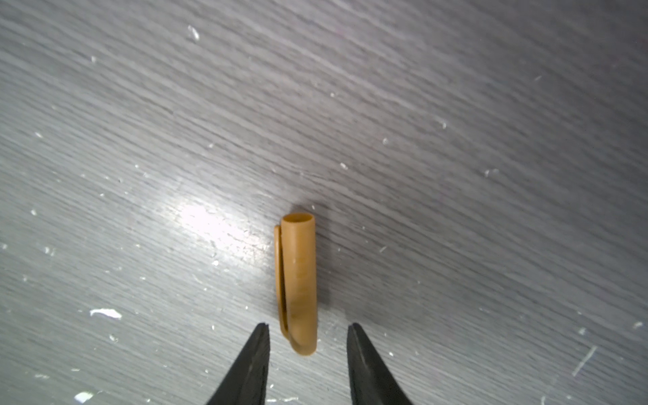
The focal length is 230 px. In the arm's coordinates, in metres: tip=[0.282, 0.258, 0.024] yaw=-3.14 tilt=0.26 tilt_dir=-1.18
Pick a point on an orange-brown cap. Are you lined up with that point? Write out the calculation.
Orange-brown cap: pixel (300, 273)
Going straight down, the gripper lands at: (307, 333)
Error right in the image ~ -0.003 m
Error up in the image ~ 0.026 m
Image right, in the arm's axes = (cos(yaw), sin(yaw)) = (cos(-3.14), sin(-3.14)) = (-1.000, -0.002)
Image up, in the arm's axes = (-sin(yaw), cos(yaw)) = (0.002, -1.000)
Move = error right * image right + error up * image up = -0.003 * (-1.000, -0.002) + 0.026 * (0.002, -1.000) = (0.003, -0.026) m
New position = tip + move = (0.282, 0.258) + (0.003, -0.026) = (0.285, 0.232) m
Length of the move = sqrt(0.003**2 + (-0.026)**2) = 0.026 m
Lined up (within 0.02 m)? 0.026 >= 0.02, so no
